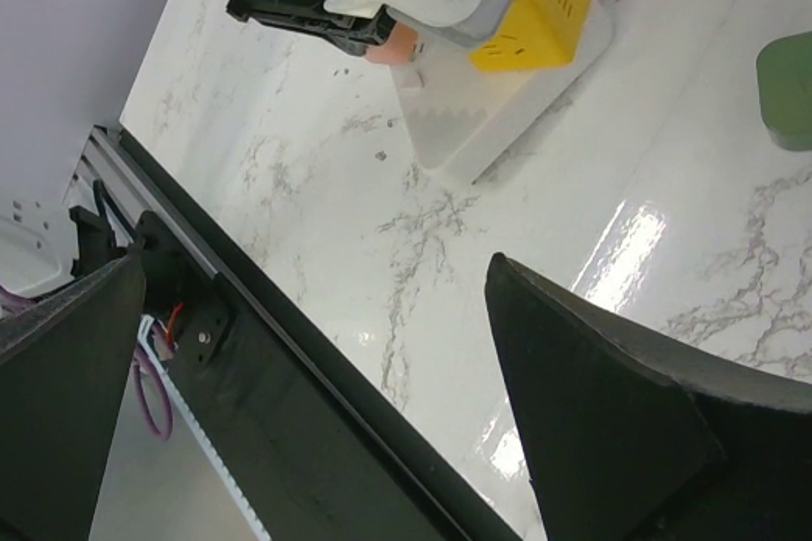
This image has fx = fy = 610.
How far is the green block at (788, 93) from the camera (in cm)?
27.2
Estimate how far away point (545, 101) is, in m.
0.351
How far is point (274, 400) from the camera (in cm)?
48.0
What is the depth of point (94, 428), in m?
0.118
